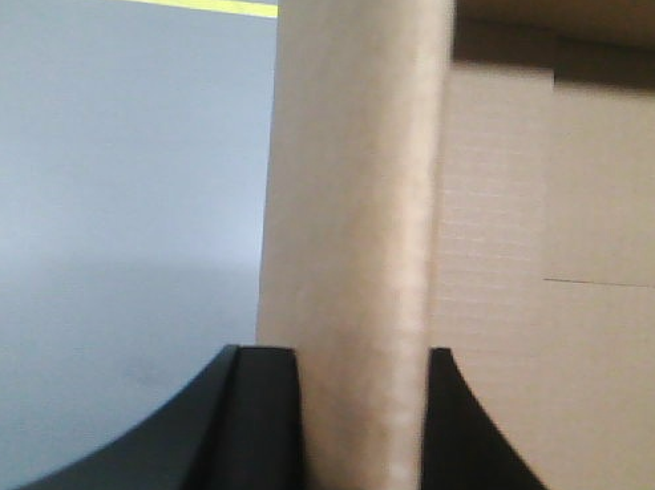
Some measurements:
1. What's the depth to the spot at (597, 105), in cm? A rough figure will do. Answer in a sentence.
The camera is 35 cm from the spot at (597, 105).
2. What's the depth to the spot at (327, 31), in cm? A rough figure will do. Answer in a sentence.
The camera is 12 cm from the spot at (327, 31).
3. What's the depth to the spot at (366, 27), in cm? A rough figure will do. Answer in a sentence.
The camera is 10 cm from the spot at (366, 27).
